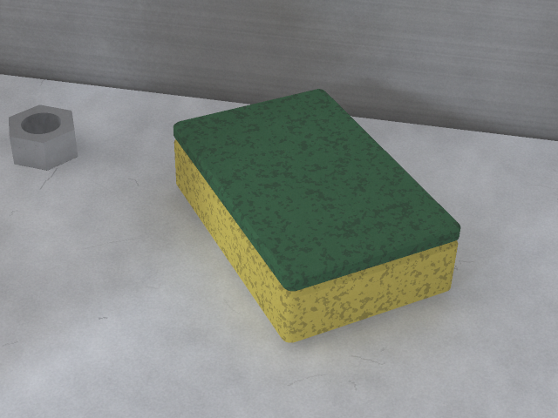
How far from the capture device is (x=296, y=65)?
0.435 m

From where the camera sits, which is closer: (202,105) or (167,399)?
(167,399)

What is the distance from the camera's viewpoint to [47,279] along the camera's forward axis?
0.348 metres

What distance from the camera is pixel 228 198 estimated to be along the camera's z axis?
0.339 m

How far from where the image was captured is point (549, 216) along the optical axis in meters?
0.382

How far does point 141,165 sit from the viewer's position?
1.326 feet

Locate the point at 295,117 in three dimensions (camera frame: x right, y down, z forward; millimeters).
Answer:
(6, -35, 381)

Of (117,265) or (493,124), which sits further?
(493,124)

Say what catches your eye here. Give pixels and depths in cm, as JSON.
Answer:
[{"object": "sponge", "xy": [313, 212], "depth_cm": 33.3}]

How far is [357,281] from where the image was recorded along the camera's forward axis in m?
0.319

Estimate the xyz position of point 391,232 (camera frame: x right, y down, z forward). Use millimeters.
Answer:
(37, 8, 325)

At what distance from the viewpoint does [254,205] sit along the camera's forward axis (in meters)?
0.336

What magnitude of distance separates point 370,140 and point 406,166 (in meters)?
0.044

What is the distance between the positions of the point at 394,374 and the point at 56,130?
0.174 meters

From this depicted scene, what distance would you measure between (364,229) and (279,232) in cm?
2.8

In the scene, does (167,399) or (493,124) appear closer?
(167,399)

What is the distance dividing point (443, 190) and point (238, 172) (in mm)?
91

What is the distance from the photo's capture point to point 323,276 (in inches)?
12.23
